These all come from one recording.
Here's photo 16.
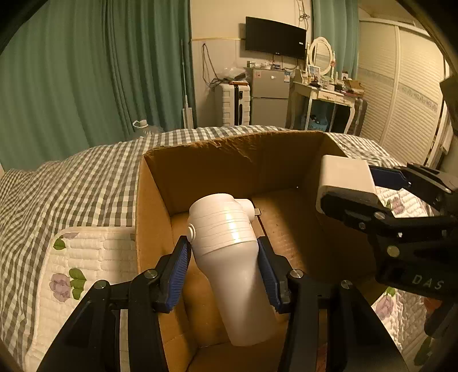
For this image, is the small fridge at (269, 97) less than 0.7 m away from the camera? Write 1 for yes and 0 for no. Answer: 0
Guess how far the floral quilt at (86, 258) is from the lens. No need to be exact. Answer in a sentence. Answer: The camera is 0.17 m from the floral quilt at (86, 258).
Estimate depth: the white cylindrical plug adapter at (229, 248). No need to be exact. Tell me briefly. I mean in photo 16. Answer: 0.09 m from the camera.
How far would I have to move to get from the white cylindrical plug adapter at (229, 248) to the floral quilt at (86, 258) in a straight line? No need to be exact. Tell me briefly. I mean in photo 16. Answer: About 0.21 m, straight-line.
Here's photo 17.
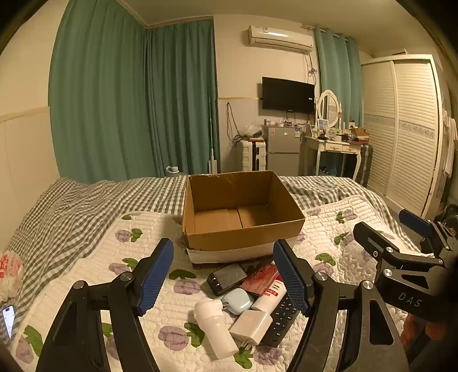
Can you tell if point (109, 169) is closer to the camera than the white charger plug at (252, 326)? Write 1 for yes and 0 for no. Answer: 0
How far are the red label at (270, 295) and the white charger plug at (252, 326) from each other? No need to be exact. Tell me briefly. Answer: Estimated: 0.07 m.
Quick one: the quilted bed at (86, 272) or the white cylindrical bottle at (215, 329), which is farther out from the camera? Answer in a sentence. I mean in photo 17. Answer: The quilted bed is further.
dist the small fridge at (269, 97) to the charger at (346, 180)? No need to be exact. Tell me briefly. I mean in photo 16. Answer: ~1.72 m
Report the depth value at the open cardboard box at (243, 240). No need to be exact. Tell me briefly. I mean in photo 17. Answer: Roughly 0.29 m from the viewpoint.
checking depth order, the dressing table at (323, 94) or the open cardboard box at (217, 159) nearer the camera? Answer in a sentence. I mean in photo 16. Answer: The open cardboard box is nearer.
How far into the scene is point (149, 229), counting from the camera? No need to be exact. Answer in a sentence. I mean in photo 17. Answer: It's roughly 0.41 m from the lens.
